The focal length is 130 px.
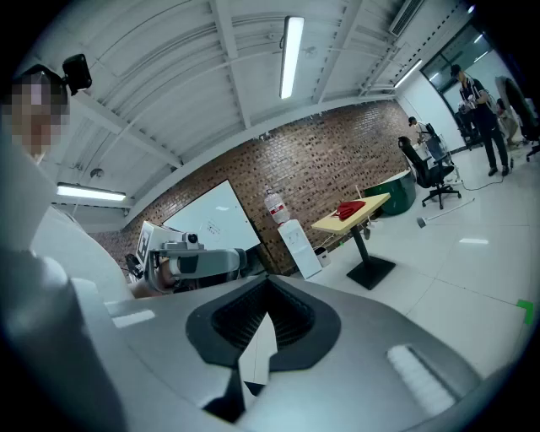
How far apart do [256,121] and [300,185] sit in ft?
5.072

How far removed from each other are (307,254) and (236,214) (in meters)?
1.108

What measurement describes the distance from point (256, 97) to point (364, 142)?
237.7 cm

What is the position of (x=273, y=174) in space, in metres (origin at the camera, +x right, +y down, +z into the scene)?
(0.097, -0.669, 2.145)

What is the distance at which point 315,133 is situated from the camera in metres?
2.185

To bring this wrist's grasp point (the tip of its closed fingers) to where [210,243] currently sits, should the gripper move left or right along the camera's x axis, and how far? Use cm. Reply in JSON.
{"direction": "left", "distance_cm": 72.2}

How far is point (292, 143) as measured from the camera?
2170 mm

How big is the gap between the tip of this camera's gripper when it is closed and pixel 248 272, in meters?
1.749

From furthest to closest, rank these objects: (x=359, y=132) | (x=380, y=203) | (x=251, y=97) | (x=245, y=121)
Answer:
(x=359, y=132)
(x=245, y=121)
(x=251, y=97)
(x=380, y=203)

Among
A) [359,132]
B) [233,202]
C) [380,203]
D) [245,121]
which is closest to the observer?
[380,203]

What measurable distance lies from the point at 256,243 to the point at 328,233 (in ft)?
4.456

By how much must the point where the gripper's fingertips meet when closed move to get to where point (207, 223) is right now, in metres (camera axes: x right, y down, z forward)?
(-0.752, 0.075, 1.417)

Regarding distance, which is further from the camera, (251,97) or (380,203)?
(251,97)

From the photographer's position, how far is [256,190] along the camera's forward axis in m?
2.134

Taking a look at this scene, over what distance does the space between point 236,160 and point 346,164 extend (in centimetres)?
207.3

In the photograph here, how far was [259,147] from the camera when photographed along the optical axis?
216.4 cm

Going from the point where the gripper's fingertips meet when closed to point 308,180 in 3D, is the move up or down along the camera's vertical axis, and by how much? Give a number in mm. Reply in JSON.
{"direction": "up", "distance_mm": 614}

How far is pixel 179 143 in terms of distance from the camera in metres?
1.850

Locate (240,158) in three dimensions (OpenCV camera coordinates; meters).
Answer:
(-0.487, -0.980, 2.155)

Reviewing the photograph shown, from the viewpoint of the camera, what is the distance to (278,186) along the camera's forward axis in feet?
7.009

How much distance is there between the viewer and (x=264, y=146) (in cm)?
216.6

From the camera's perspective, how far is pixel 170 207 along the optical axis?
2.121 meters

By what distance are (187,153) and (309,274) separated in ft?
10.101

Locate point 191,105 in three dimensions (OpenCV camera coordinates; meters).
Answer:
(-1.069, -1.506, 1.318)

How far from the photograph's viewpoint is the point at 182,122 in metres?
1.498

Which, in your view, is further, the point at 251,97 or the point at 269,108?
the point at 269,108

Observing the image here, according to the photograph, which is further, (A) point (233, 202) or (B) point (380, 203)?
(A) point (233, 202)
